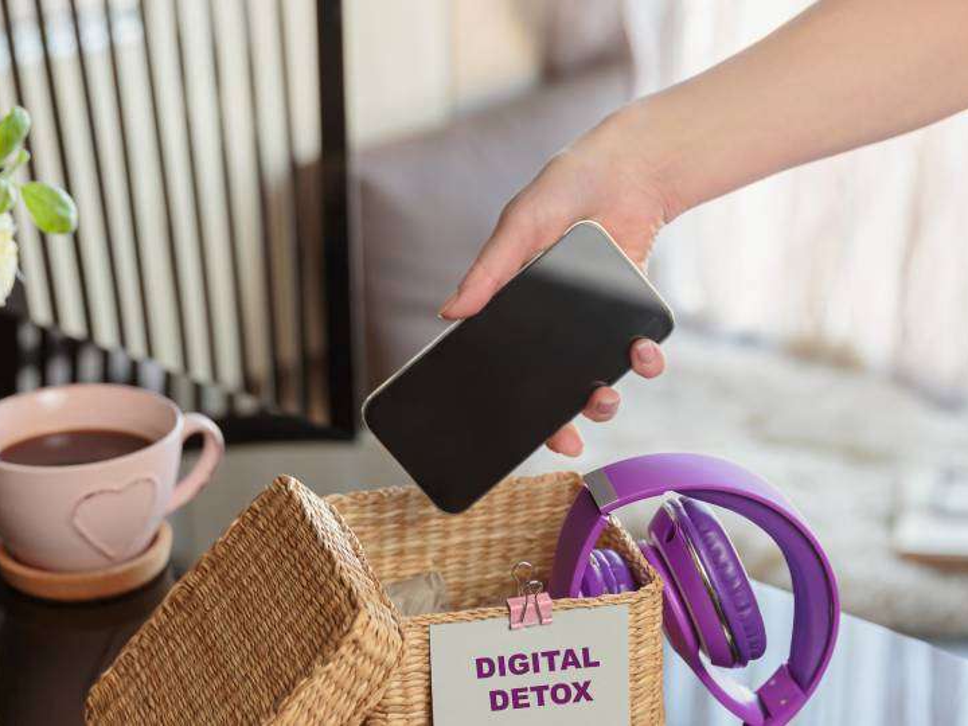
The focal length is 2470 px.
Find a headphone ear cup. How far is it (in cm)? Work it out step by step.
Location: (725, 576)
Opposite edges: (687, 498), (761, 655)
Apparent size = √((761 − 687)² + (655 − 498)²) = 174 px
Actual size ≈ 7.6 cm
Distance = focal length × actual size / apparent size = 2470 × 7.6 / 174 = 107.9 cm
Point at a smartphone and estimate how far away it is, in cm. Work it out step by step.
Location: (518, 366)
Opposite edges: (401, 467), (633, 266)
Apparent size = √((633 − 401)² + (467 − 266)²) = 307 px
Actual size ≈ 14.2 cm
Distance = focal length × actual size / apparent size = 2470 × 14.2 / 307 = 114.2 cm
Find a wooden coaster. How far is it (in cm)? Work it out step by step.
Location: (85, 580)
Opposite edges: (4, 580), (168, 562)
Apparent size = √((168 − 4)² + (580 − 562)²) = 165 px
Actual size ≈ 8.5 cm
Distance = focal length × actual size / apparent size = 2470 × 8.5 / 165 = 127.2 cm
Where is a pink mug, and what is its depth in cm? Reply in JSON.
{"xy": [94, 487], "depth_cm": 124.1}
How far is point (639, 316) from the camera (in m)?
1.153
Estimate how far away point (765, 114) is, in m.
1.236
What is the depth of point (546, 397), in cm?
115.0
